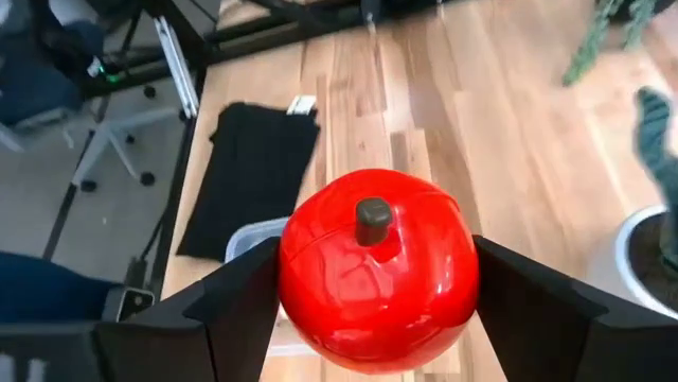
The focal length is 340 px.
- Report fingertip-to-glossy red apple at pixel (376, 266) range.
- 1.1 in
